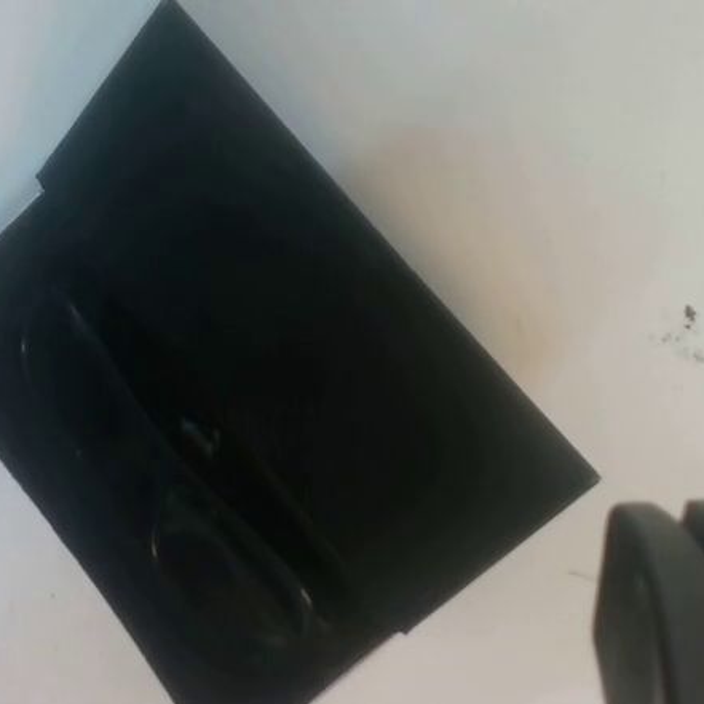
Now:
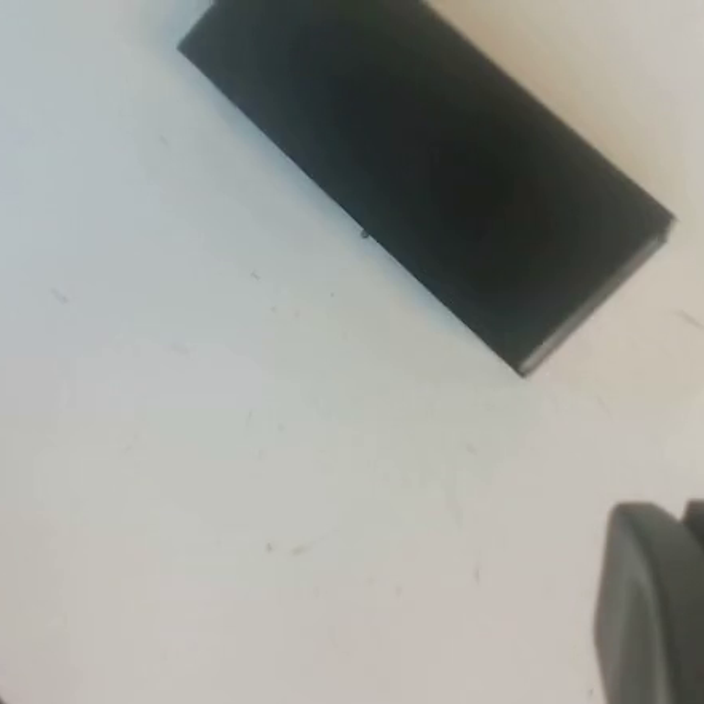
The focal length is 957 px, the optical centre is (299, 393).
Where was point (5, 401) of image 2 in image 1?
out of view
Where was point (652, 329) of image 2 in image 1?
[373, 701]
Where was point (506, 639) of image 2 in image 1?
out of view
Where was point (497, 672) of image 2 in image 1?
out of view
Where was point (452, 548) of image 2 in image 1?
out of view
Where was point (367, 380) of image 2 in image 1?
[63, 679]
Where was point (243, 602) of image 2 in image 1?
out of view
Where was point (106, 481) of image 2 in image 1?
out of view
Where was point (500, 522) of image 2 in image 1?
out of view
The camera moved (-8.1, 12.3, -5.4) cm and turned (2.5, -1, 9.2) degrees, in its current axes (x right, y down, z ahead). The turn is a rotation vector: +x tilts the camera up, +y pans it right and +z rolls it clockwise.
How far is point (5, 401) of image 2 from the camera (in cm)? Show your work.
Same point in image 1: out of view, so can't triangulate
Estimated depth ≈ 40.9 cm
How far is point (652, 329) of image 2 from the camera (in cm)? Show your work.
Same point in image 1: (373, 701)
Lens distortion: small
Without the rotation = (373, 701) rotated by (-2.5, 1, -9.2) degrees = (444, 731)
Parallax in y = 731 - 329 = 402 px
Pixels from centre = 731 - 393 = 338 px
Depth = (focal length * move down - pixels from centre * move ahead) / parallax = (957 * 12.3 - 338 * (-5.4)) / 402 = (11771.1 - (-1825.2)) / 402 = 13596.3 / 402 = 33.8 cm
